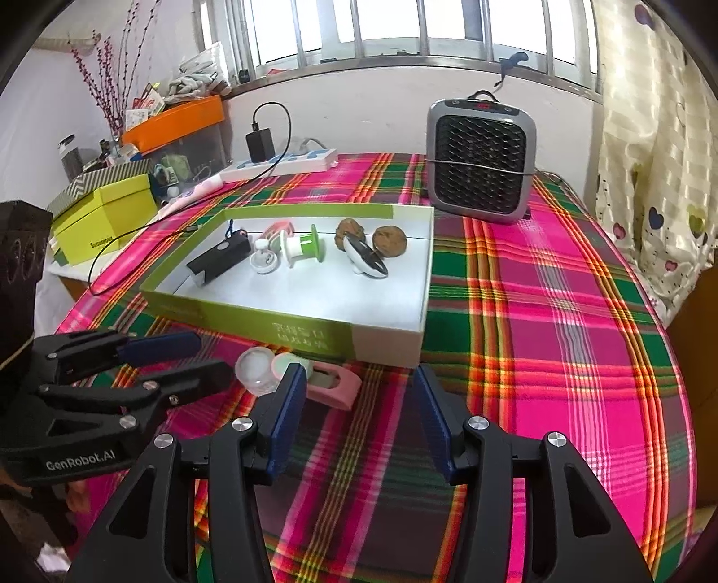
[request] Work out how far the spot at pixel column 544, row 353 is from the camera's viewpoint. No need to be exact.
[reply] Roughly 15 cm
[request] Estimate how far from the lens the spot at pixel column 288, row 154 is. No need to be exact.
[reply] Roughly 49 cm
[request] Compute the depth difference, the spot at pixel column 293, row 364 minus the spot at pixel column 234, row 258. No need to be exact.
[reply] Roughly -14 cm
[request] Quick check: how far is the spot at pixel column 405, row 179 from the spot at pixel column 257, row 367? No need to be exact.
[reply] Roughly 35 cm
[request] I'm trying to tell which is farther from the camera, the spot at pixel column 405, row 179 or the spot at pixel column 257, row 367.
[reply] The spot at pixel column 405, row 179
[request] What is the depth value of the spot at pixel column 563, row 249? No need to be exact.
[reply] Roughly 23 cm
